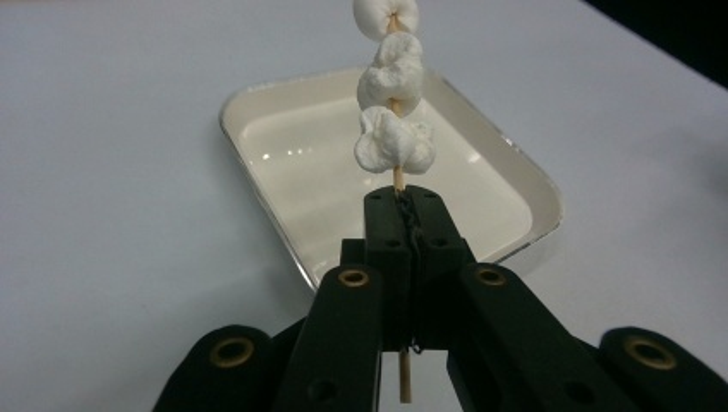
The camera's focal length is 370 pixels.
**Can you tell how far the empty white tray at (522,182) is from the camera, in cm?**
21.8 cm

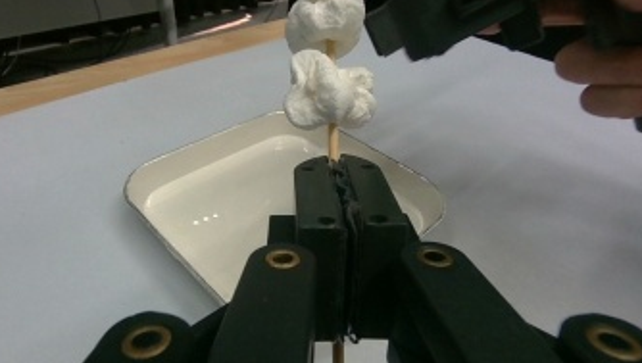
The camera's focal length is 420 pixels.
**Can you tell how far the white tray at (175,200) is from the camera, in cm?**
25.7 cm

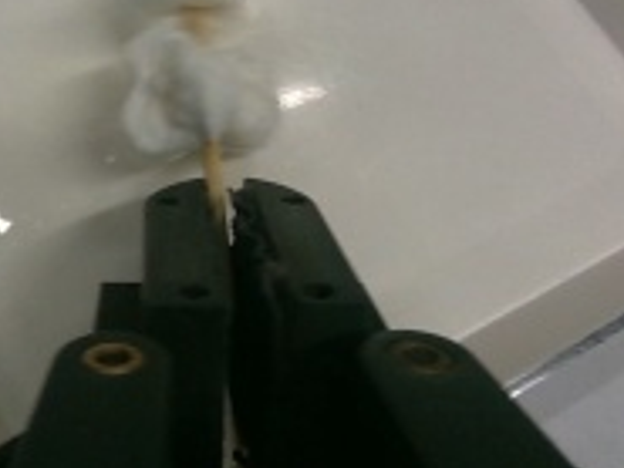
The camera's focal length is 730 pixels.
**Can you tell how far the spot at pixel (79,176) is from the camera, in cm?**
11.5 cm

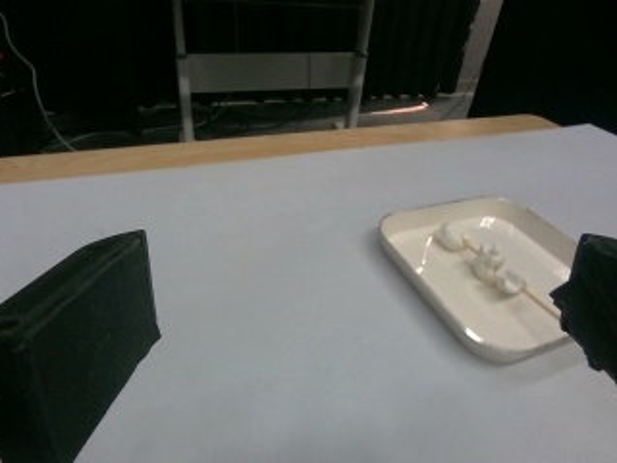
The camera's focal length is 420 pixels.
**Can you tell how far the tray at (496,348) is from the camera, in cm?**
23.9 cm

